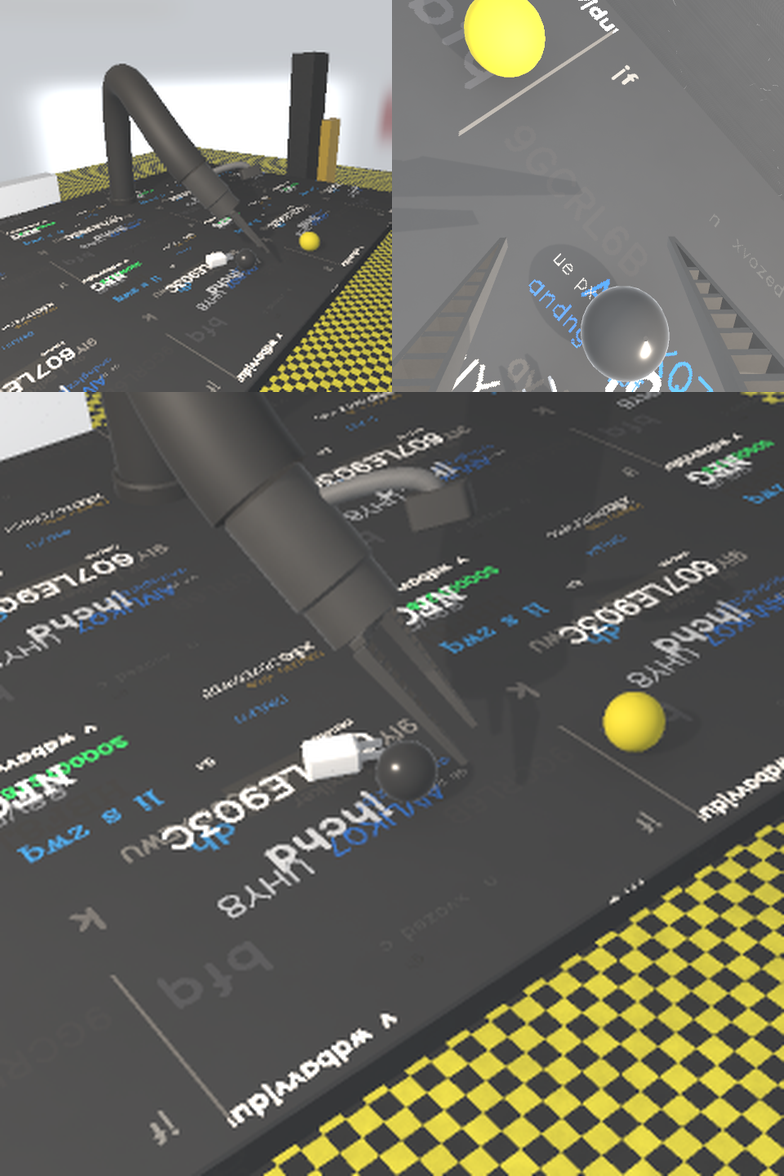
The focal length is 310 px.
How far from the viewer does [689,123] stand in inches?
8.97

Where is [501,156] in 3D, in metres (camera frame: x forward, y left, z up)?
(0.176, 0.049, 0.022)

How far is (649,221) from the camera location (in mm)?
196

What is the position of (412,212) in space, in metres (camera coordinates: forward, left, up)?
(0.154, 0.087, -0.008)

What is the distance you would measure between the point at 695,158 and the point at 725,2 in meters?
0.42

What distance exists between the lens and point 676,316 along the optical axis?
186mm

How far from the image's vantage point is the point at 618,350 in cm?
13.1

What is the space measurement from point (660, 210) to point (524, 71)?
11.8 cm

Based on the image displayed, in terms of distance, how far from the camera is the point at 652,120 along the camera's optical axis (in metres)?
0.22

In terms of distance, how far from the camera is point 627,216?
0.631 feet

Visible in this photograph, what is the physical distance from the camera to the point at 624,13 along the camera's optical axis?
2.076 ft

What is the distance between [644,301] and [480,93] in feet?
0.48

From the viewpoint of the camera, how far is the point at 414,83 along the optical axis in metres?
0.17

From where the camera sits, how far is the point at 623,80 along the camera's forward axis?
21.8 cm

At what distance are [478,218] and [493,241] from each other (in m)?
0.01

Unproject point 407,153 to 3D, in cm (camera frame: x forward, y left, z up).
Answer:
(16.1, 9.3, 2.2)

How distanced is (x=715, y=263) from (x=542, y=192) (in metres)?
0.12
